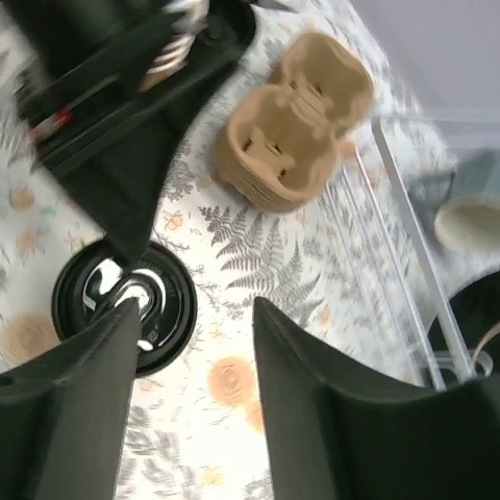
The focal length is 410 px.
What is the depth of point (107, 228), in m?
0.213
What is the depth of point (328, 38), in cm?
43.4
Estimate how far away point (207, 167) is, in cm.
41.8
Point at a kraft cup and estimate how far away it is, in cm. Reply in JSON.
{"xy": [482, 218], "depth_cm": 43.4}
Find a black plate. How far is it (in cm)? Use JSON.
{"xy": [170, 335], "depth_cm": 24.8}
